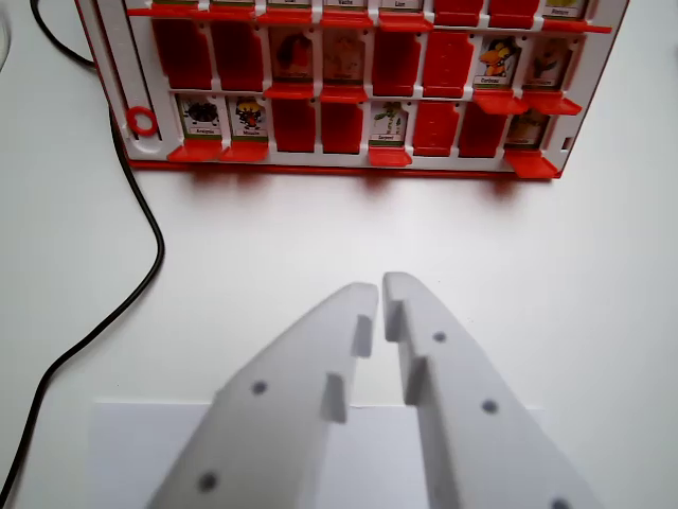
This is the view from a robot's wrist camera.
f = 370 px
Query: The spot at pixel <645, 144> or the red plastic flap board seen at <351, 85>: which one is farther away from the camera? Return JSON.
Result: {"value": "spot at pixel <645, 144>"}
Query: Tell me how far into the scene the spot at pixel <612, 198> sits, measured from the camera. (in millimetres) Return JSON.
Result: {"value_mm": 279}
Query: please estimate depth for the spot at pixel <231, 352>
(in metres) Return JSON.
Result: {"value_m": 0.248}
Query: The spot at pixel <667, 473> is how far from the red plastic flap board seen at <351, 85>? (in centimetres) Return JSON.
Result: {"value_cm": 34.1}
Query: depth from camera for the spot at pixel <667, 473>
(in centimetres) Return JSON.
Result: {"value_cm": 24.6}
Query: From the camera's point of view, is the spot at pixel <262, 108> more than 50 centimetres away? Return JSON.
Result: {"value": false}
